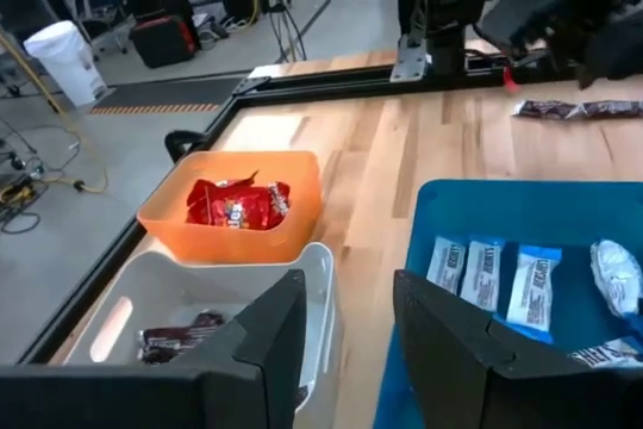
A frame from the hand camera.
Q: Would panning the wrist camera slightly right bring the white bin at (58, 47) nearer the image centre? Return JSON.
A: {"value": "no"}
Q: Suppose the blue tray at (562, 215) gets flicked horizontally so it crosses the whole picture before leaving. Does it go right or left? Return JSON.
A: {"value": "left"}
